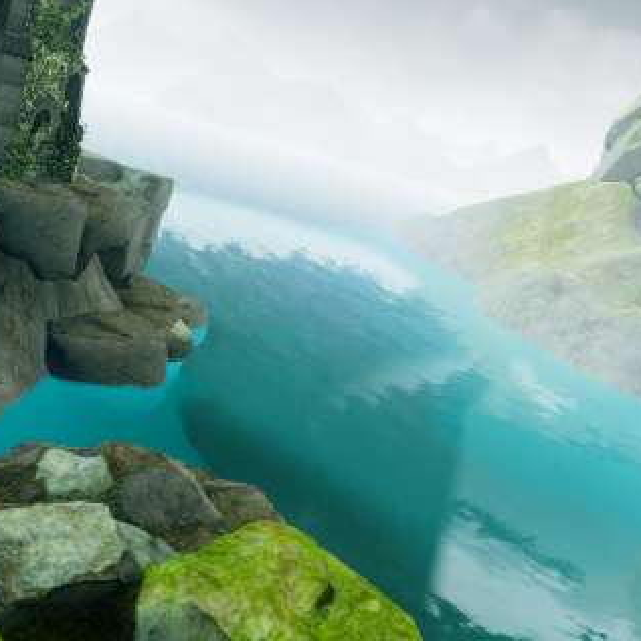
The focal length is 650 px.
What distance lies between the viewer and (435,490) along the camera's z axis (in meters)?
33.3

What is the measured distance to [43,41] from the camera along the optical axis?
59.9ft

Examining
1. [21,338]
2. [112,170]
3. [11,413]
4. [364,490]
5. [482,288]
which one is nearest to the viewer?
[11,413]

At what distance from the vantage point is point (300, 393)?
41107 millimetres

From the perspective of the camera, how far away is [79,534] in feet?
30.9

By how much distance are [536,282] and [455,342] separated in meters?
7.09

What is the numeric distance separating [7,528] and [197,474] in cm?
749

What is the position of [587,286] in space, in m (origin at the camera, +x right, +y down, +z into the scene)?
(18.56, -2.72, 46.01)

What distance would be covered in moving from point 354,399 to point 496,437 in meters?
9.50

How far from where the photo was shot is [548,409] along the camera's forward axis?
3646 centimetres

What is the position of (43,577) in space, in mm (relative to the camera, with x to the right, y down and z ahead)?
(-3469, 3121, 8546)

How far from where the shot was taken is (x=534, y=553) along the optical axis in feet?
99.1

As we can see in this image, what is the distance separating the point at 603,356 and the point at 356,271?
27.8 metres

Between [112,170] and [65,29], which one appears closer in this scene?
[65,29]

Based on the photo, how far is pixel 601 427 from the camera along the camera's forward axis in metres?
35.7

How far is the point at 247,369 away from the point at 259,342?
2.63 m

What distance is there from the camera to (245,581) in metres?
9.45

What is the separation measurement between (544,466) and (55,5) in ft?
97.1

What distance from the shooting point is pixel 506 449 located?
112 ft

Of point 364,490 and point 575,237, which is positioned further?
point 575,237

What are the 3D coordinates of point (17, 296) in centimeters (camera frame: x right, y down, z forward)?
(-882, -79, 1858)

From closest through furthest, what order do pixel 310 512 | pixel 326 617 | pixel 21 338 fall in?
pixel 326 617 → pixel 21 338 → pixel 310 512

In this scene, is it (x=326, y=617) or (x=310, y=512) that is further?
(x=310, y=512)
